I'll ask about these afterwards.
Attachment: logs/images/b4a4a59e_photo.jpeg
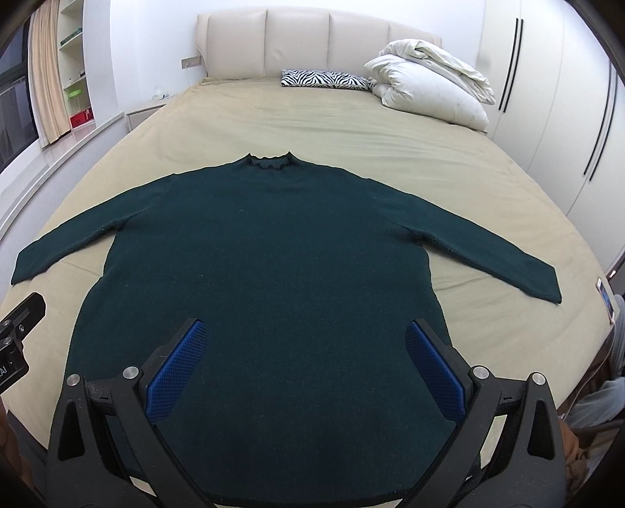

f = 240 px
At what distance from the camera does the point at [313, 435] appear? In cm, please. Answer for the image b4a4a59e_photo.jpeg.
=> Approx. 10.4 centimetres
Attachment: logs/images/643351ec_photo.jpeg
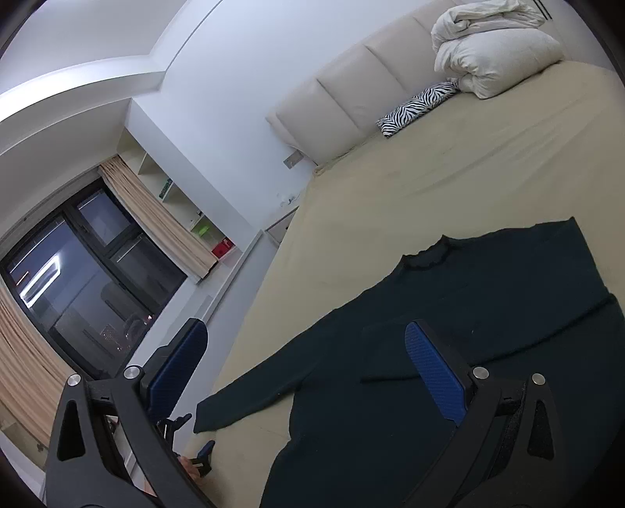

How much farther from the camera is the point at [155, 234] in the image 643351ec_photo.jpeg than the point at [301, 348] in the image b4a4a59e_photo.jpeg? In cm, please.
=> 225.1 centimetres
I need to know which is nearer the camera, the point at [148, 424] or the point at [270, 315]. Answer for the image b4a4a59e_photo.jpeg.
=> The point at [148, 424]
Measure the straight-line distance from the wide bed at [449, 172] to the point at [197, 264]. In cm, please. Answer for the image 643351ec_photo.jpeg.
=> Approx. 261.2 centimetres
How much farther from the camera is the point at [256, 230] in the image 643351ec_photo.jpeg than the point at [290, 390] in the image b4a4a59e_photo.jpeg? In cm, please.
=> 214.3 centimetres
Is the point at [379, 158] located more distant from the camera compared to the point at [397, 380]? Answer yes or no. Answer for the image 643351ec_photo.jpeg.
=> Yes
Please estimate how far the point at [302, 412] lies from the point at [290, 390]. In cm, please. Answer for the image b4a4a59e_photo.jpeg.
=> Approx. 1.4 centimetres
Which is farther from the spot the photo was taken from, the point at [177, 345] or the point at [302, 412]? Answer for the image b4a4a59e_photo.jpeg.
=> The point at [302, 412]
